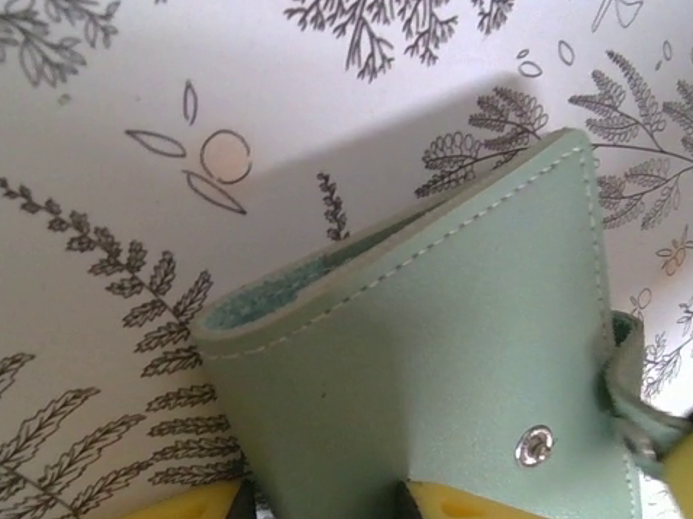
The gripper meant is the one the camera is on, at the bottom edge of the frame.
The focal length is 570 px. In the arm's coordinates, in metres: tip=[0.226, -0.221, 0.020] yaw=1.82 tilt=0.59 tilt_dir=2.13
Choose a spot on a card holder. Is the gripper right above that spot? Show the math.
Card holder: at (425, 371)
Going straight down, the gripper lands at: (324, 506)
Offset right in the image: about 0.013 m
Offset up in the image: about 0.023 m
Image right, in the arm's axes = (cos(yaw), sin(yaw)) = (cos(1.82), sin(1.82)) = (-0.247, 0.969)
Image up, in the arm's axes = (-sin(yaw), cos(yaw)) = (-0.969, -0.247)
Move = offset right * image right + offset up * image up = 0.013 * (-0.247, 0.969) + 0.023 * (-0.969, -0.247) = (-0.025, 0.007) m
Goal = tip + move = (0.226, -0.221) + (-0.025, 0.007) = (0.201, -0.214) m
Distance to move = sqrt((-0.025)^2 + 0.007^2) = 0.026 m
Lined up (within 0.02 m)? 0.026 >= 0.02, so no
